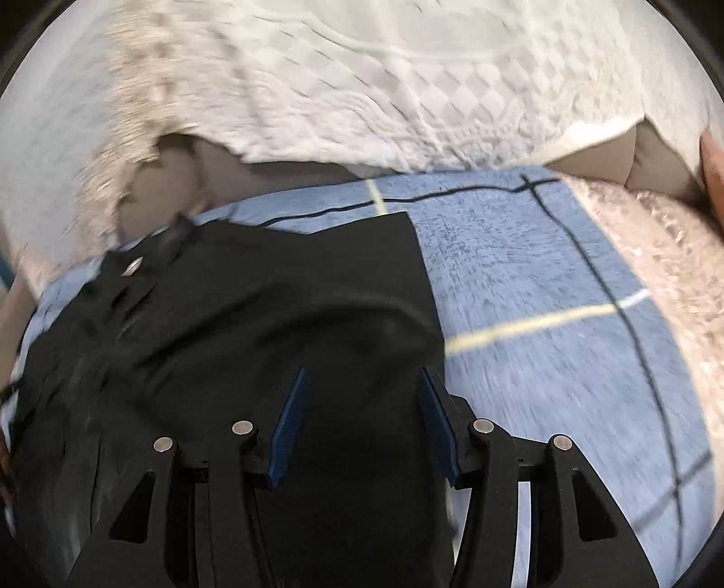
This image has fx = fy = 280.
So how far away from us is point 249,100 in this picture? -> Maybe 24.2 cm.
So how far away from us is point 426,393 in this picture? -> Maybe 10.4 cm.
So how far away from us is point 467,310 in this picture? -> Maybe 18.3 cm.
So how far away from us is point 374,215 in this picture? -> Maybe 26.3 cm.
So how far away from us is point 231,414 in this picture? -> Maybe 15.6 cm.
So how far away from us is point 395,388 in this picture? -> Maybe 14.3 cm.
